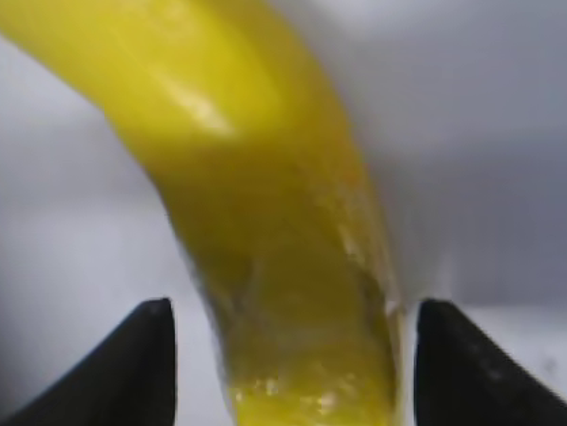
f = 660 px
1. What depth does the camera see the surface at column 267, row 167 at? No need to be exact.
10cm
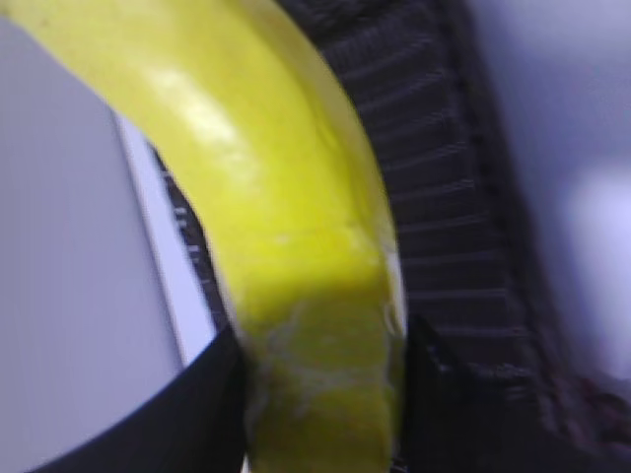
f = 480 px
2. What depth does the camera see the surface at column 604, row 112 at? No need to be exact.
24cm
